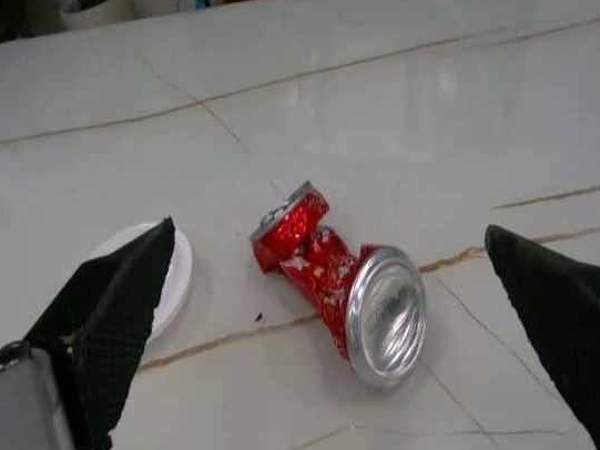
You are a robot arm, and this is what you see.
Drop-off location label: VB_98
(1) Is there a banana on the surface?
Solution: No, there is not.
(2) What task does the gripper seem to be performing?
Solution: The gripper seems to be preparing to pick up a crushed can from the surface.
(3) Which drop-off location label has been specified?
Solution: The specified drop-off location label is VB_98.
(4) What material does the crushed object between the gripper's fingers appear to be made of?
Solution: It appears to be made of thin metal, such as aluminium.
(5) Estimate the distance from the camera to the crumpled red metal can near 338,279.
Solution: 21.9 cm
